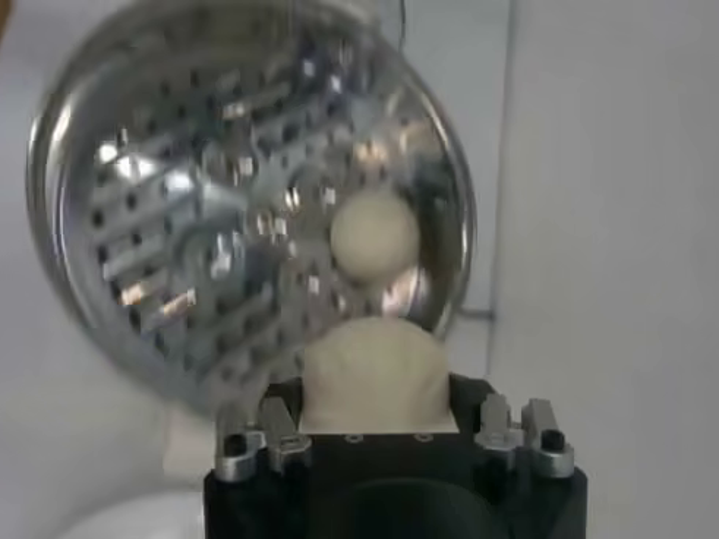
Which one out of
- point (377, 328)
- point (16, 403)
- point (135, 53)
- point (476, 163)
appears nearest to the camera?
point (377, 328)

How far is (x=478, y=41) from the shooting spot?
71.3 centimetres

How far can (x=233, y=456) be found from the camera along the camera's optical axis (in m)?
0.148

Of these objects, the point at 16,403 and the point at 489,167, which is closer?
the point at 16,403

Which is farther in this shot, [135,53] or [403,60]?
[403,60]

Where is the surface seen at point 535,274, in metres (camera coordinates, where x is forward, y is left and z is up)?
(0.597, -0.217, -0.006)

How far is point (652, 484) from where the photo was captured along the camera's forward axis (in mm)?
414

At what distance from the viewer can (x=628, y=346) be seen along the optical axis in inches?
18.37

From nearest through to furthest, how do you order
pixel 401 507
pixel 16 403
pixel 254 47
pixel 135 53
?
pixel 401 507 → pixel 135 53 → pixel 254 47 → pixel 16 403

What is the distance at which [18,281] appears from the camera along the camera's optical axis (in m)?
0.433

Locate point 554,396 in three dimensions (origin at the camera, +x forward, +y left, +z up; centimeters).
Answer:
(52.4, -21.3, -13.8)

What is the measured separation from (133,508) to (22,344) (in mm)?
177

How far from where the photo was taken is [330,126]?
1.320ft

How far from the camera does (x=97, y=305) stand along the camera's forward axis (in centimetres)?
31.3

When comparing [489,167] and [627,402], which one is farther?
[489,167]

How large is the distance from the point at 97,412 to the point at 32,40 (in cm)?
37.3

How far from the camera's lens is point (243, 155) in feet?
1.249

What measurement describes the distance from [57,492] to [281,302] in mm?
269

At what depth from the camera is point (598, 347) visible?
49.5 centimetres

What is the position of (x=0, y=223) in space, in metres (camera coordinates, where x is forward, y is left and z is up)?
(0.437, 0.330, 0.042)

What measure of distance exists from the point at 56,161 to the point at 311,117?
0.190 m

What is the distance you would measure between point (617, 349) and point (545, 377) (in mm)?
89

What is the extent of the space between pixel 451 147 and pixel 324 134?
105mm
